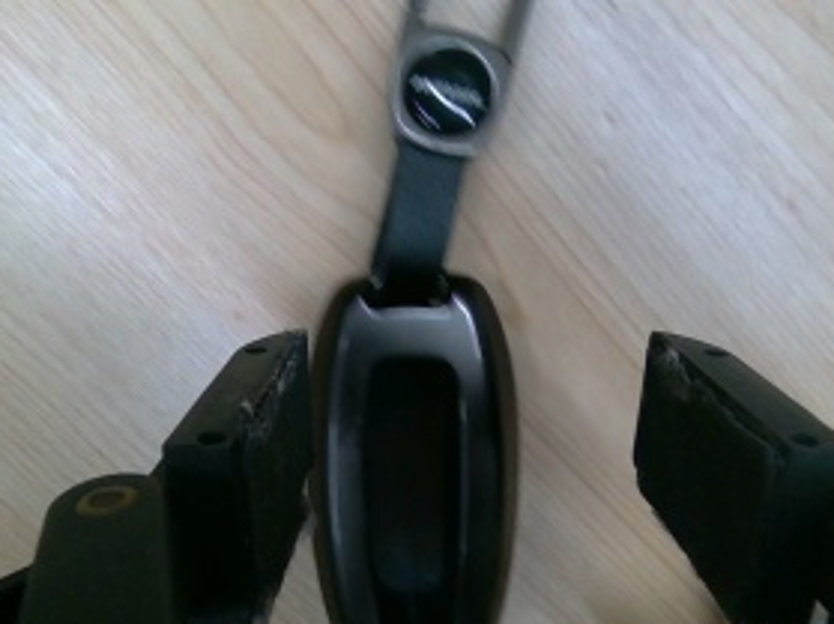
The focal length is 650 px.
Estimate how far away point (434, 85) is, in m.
0.109
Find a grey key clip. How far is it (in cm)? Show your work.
Position in the image: (452, 73)
Edges: (398, 55), (505, 82)
Size in the image = sqrt((505 - 398)^2 + (82 - 55)^2) = 110 px
Real size: about 1.9 cm
Depth = focal length * real size / size in the image = 650 * 1.9 / 110 = 11.2 cm
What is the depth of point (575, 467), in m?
0.141
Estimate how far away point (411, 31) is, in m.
0.118
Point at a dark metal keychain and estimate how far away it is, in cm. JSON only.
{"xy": [414, 488], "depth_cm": 12.1}
